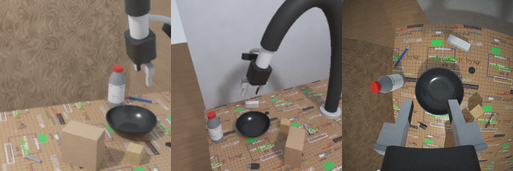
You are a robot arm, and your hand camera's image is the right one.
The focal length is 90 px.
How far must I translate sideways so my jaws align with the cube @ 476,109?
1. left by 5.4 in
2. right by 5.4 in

2.

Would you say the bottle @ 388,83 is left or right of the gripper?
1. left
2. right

1.

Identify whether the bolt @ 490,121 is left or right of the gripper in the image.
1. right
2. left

1.

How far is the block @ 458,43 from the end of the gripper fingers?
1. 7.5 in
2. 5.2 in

1.

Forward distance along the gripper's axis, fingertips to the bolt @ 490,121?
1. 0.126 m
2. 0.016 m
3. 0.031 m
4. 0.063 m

4.

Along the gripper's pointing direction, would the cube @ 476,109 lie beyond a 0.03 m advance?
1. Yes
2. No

1.

